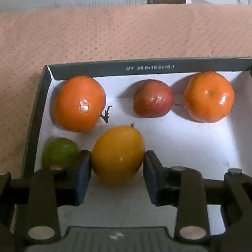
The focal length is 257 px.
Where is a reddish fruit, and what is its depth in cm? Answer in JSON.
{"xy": [153, 99], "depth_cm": 18.6}
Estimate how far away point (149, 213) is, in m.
0.16
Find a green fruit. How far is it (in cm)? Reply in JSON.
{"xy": [60, 152], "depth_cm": 16.5}
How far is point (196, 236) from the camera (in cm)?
5.9
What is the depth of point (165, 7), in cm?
31.6
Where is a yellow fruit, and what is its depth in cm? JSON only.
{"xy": [117, 153], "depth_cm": 13.6}
